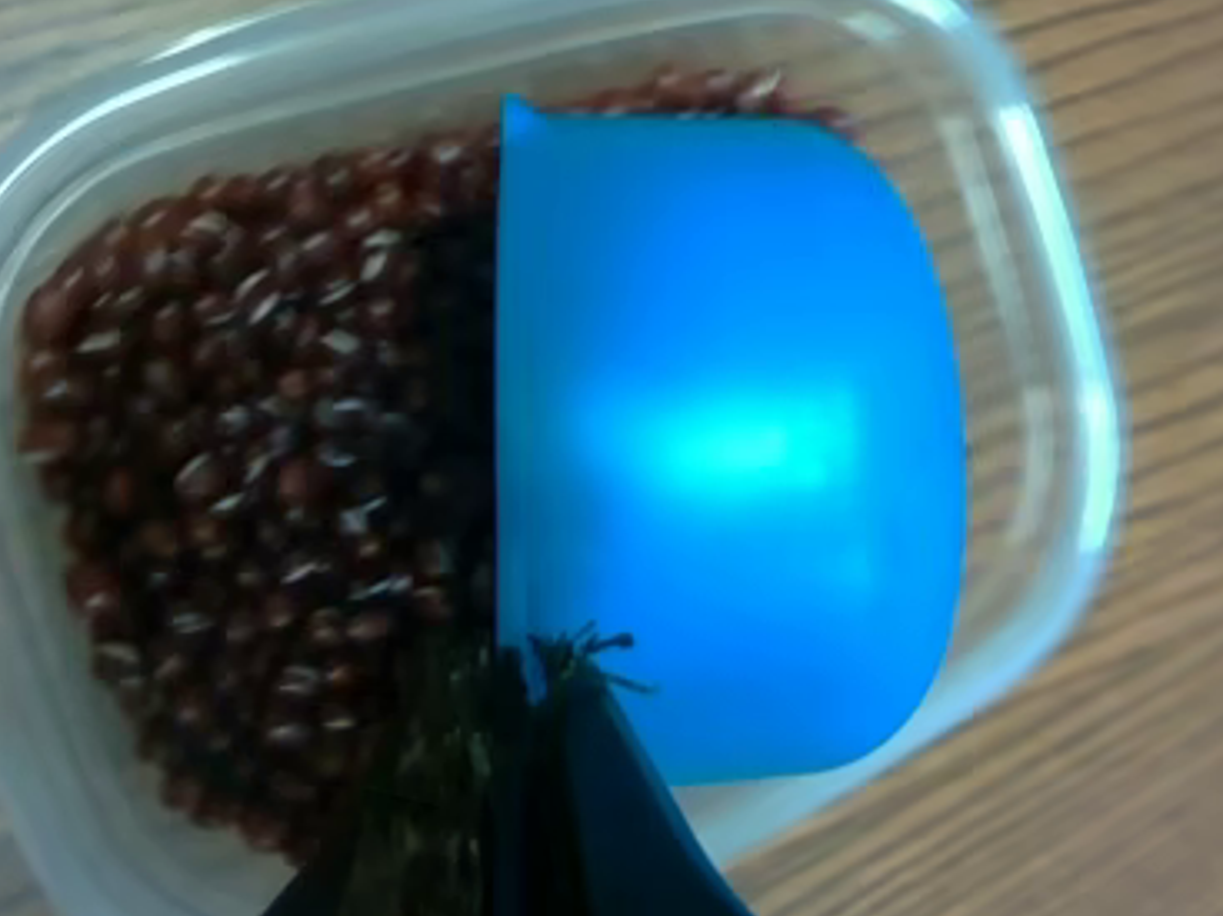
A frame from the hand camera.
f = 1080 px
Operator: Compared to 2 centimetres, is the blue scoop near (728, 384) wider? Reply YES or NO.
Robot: YES
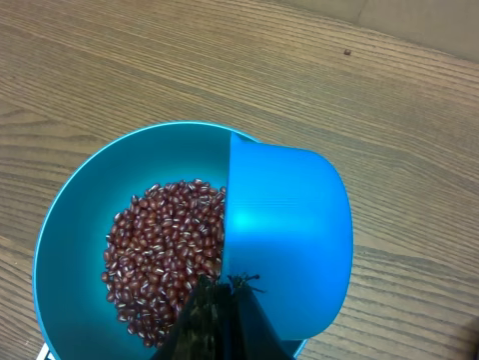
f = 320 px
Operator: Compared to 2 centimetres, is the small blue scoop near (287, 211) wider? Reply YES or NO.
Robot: YES
